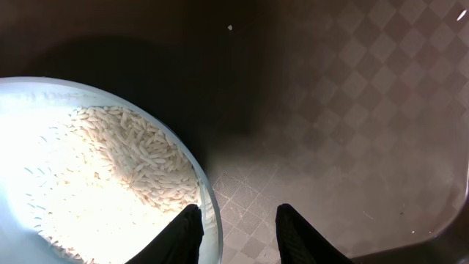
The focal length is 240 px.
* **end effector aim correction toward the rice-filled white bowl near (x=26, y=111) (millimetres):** 93 to the left; 34 up
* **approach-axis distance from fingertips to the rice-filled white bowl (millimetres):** 28
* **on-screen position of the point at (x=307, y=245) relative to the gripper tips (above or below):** below
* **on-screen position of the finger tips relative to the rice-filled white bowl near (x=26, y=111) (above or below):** below
